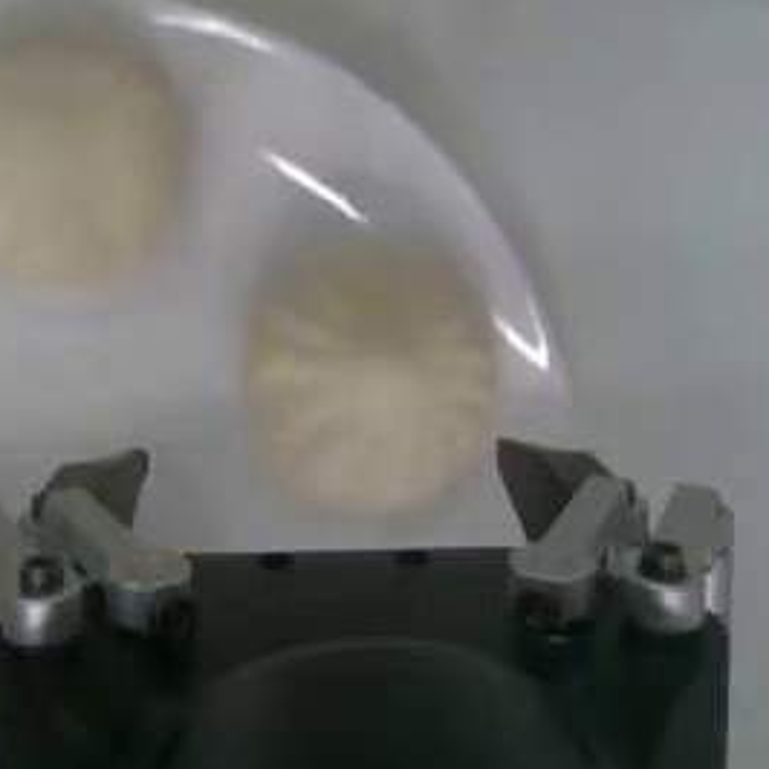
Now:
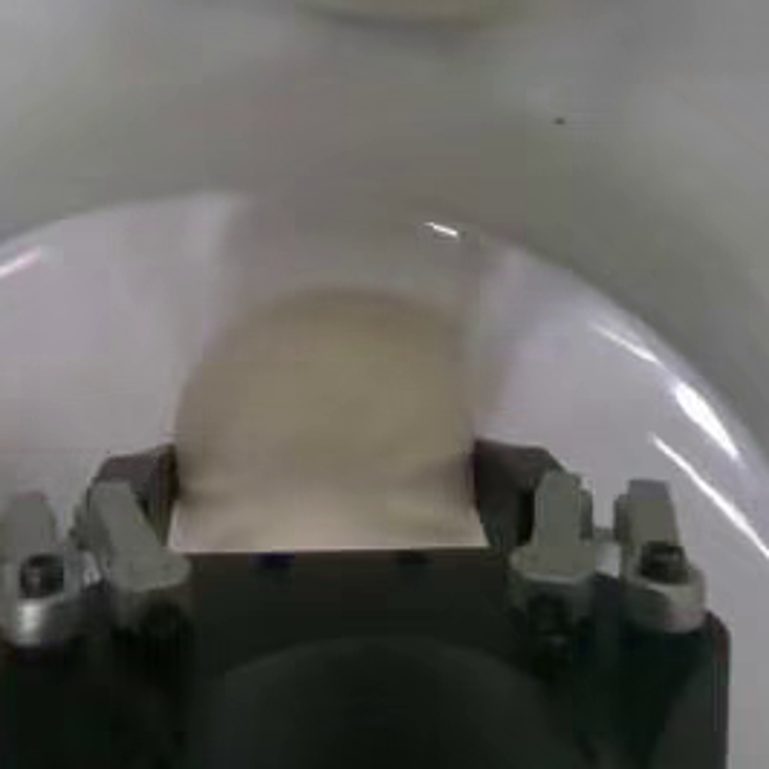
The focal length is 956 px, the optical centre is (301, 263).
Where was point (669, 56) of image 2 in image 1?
out of view
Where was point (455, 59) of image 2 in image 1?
out of view
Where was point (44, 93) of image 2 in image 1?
out of view
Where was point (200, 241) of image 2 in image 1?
out of view
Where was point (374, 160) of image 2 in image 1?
out of view
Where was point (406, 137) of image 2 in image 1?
out of view
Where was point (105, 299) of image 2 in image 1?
out of view
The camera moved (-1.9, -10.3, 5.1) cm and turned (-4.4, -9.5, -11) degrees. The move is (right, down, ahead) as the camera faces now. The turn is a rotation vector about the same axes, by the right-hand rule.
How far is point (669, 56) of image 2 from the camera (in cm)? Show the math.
In image 1: out of view, so can't triangulate
Estimated depth ≈ 29.4 cm
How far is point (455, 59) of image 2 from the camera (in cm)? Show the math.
In image 1: out of view, so can't triangulate
Estimated depth ≈ 28.9 cm
